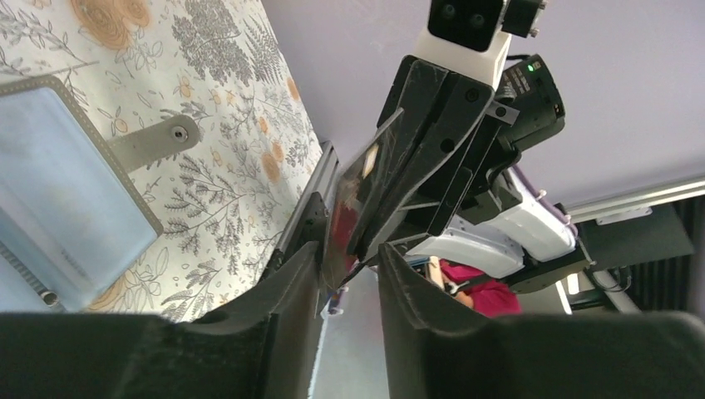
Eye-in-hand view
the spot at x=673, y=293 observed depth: 143 inches
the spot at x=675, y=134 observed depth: 26 inches
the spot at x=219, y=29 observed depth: 16 inches
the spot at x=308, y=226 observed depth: 18 inches
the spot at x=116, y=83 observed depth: 9 inches
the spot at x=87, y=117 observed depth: 8 inches
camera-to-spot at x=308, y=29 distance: 25 inches
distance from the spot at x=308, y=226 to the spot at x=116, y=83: 10 inches
